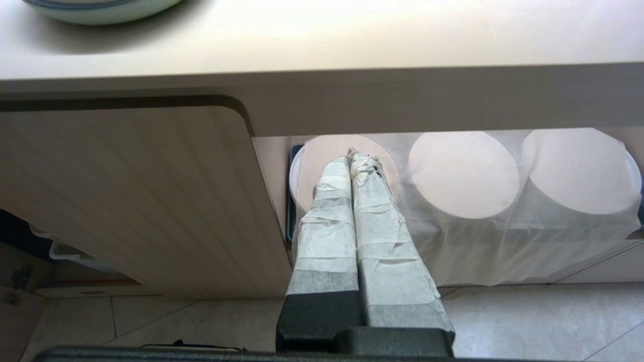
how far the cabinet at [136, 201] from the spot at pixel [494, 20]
Approximately 50.5 cm
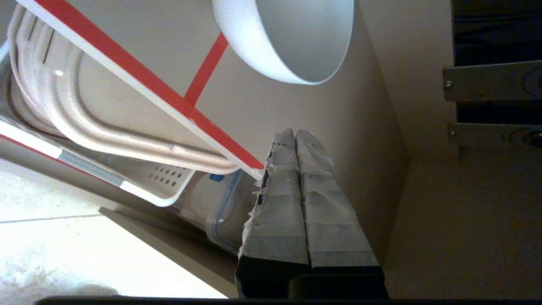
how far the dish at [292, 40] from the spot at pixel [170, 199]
Approximately 31.6 cm
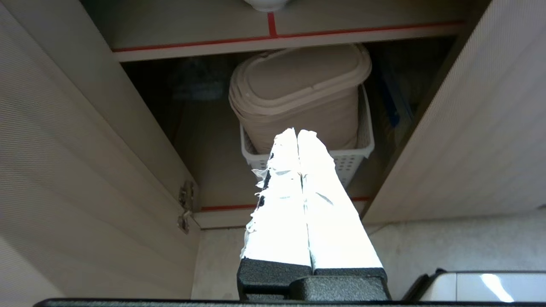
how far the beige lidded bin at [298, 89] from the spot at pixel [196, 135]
Approximately 46.2 cm
